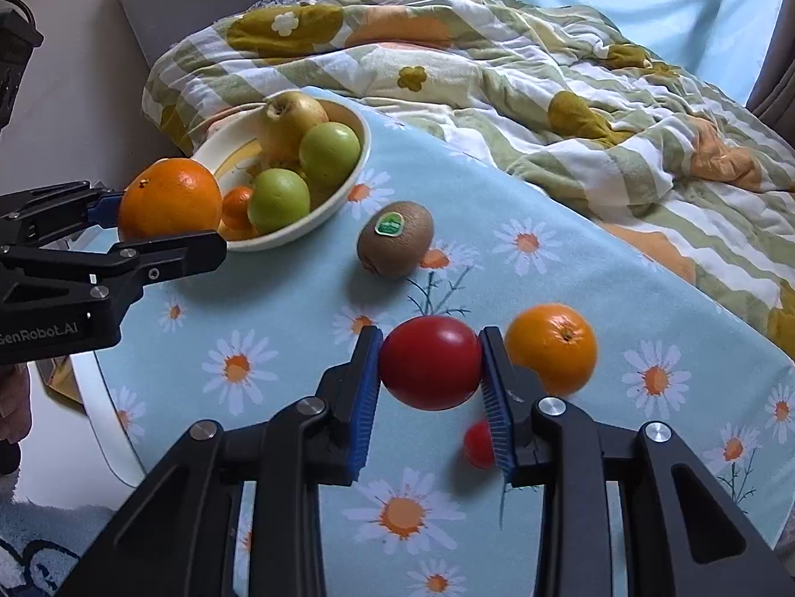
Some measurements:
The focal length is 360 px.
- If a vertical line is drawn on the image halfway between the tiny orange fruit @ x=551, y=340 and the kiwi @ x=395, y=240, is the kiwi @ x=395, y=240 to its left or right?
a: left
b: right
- a
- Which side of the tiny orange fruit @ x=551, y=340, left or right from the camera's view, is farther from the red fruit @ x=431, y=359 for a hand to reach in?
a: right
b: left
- a
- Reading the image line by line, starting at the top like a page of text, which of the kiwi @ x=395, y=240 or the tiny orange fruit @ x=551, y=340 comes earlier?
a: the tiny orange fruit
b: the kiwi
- b
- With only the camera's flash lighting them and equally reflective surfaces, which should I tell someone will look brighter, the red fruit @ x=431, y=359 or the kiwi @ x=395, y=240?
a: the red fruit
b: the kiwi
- a
